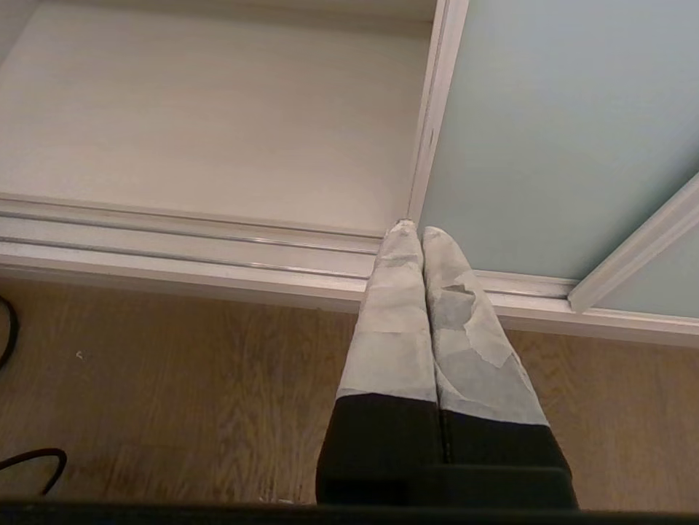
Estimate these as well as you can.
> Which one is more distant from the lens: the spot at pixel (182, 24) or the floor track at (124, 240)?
the spot at pixel (182, 24)
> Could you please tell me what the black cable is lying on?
The black cable is lying on the brown wood-look surface.
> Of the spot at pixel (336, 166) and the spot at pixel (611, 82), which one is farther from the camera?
the spot at pixel (336, 166)
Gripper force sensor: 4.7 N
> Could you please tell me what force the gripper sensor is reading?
4.7 N
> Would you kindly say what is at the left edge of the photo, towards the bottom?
There is a thin, black, curved cable there.
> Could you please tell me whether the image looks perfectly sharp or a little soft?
A little soft.
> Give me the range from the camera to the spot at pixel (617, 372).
74.5 centimetres
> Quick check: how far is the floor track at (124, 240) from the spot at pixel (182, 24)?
42.7 centimetres
